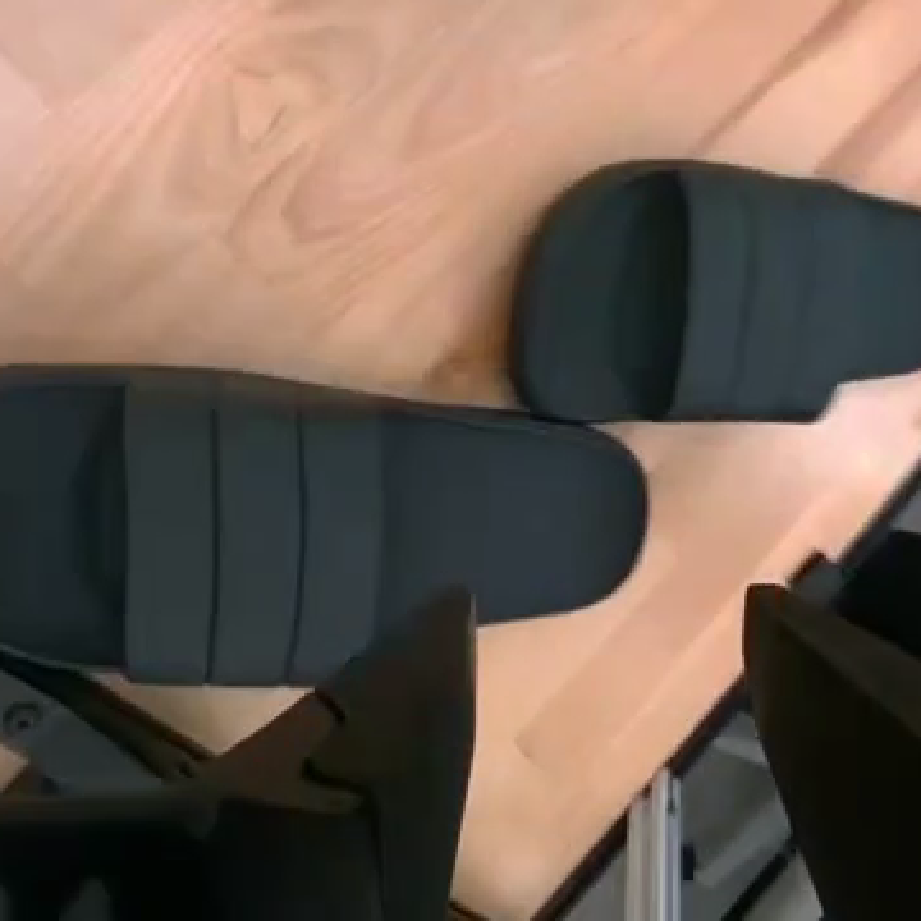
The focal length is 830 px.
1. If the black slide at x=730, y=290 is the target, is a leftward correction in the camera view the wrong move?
Yes.
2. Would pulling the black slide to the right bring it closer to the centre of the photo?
No.
